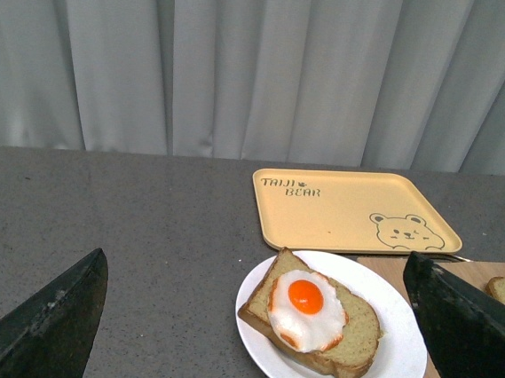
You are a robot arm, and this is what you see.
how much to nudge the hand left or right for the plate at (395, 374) Right: 163 millimeters.
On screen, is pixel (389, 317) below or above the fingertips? Below.
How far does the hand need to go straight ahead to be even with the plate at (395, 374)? About 134 millimeters.
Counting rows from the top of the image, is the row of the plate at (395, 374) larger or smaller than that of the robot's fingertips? Larger.
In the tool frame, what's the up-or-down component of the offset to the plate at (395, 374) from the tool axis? Down: 254 millimeters.
